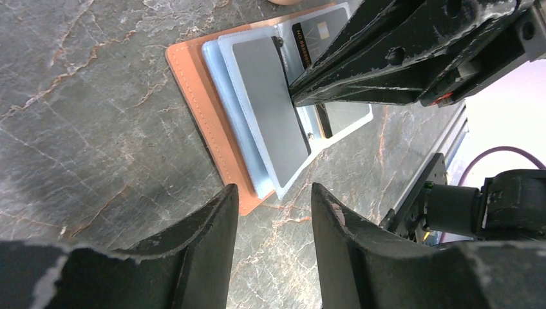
**Question:** the depth at the surface at [112, 199]? A rough figure will do. Don't use digits.
**Answer:** twelve centimetres

**Question:** Given the surface at [185, 92] and the surface at [512, 217], return the one closer to the camera.
**Answer:** the surface at [185, 92]

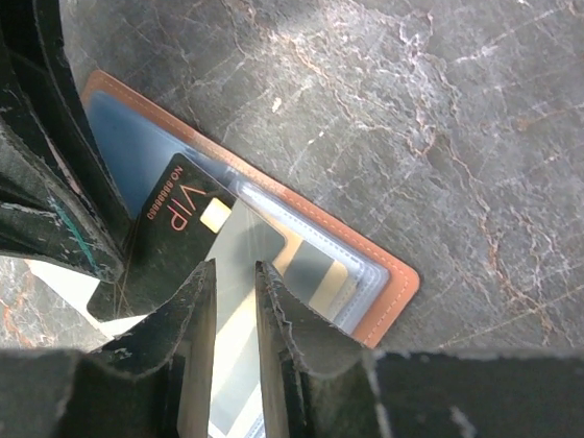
**Question:** the depth at the surface at [245, 398]? A rough figure will do. Don't use digits.
**Answer:** seventeen centimetres

**Question:** Given the surface at [541, 376] and the surface at [139, 316], return the one closer to the camera.
**Answer:** the surface at [541, 376]

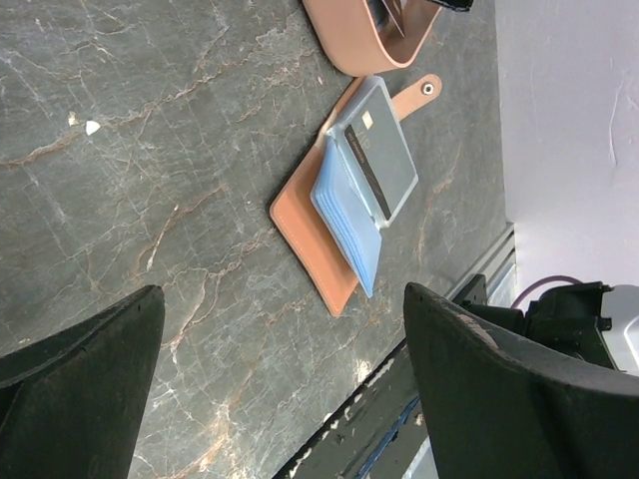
**Question:** the depth at the surface at [164, 443]? A rough figure will do. Don't use digits.
**Answer:** nineteen centimetres

**Question:** Given the surface at [463, 286] and the surface at [614, 150], return the one closer to the camera.
**Answer:** the surface at [463, 286]

